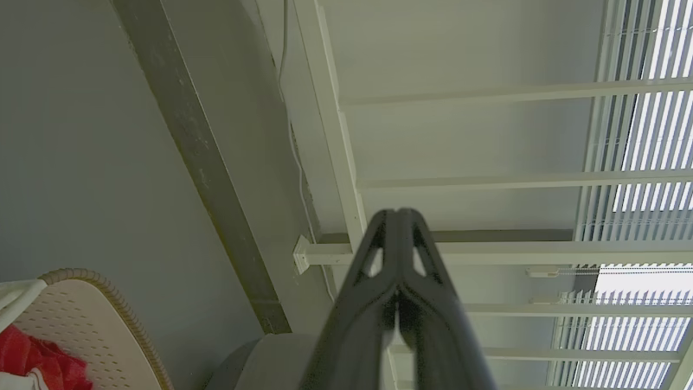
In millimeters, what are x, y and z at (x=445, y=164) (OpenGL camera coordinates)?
(262, 81, -1116)

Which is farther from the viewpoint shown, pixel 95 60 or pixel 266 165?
pixel 266 165

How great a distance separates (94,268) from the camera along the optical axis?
579mm

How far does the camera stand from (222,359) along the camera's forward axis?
0.859 m

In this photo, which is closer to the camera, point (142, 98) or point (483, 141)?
point (142, 98)

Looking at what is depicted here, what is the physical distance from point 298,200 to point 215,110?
390 millimetres

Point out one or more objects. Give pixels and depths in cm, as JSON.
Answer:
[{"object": "basket", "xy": [113, 352], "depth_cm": 48.1}]

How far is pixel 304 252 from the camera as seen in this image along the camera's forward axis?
1.056 m

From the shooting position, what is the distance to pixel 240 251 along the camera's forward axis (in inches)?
34.60

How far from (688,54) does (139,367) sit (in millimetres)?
1012

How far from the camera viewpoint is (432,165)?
3.697ft

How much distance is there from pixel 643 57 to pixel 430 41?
426mm

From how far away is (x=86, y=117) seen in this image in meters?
0.576

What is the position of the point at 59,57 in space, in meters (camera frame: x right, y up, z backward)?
(-0.353, 0.169, -0.539)

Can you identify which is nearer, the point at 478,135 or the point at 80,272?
the point at 80,272

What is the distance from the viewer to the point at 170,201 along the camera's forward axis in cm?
73.0

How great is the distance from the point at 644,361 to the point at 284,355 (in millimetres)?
1033

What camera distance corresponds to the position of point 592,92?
69.2cm
